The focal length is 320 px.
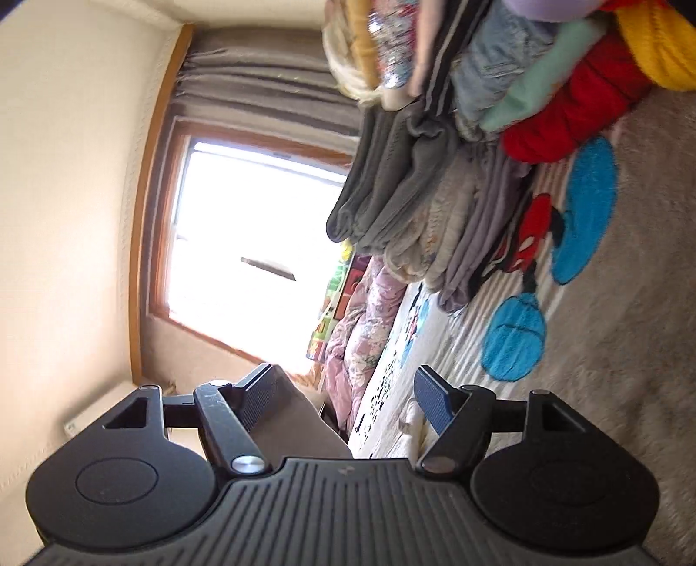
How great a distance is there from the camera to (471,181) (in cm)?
33.4

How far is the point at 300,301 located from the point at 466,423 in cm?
207.9

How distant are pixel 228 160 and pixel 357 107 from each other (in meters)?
0.964

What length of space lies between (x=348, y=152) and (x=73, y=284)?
1.962 metres

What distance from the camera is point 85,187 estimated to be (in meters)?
1.441

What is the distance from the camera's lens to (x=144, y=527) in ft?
0.112

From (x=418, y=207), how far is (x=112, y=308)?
100.68 inches

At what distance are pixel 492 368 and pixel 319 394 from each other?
2.119 metres

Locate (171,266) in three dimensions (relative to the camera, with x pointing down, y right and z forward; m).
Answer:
(-0.216, -1.343, 2.264)

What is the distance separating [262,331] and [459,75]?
87.93 inches

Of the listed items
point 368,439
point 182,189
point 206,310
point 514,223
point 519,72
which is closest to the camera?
point 519,72

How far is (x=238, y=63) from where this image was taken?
1.572m

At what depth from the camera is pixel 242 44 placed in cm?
150.9

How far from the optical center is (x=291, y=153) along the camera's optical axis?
178.8 cm

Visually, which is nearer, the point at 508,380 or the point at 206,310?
the point at 508,380

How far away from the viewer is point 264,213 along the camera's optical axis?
6.674 ft

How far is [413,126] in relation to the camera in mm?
298

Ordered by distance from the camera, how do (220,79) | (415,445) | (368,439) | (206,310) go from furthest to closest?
(206,310), (220,79), (368,439), (415,445)

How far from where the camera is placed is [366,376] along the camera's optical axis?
1.608 metres

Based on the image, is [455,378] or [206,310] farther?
[206,310]

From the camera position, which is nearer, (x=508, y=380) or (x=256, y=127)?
(x=508, y=380)

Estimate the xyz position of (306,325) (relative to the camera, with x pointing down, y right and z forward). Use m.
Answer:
(0.206, -0.250, 2.156)

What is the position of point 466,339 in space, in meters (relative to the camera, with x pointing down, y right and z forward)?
(0.053, 0.144, 0.361)
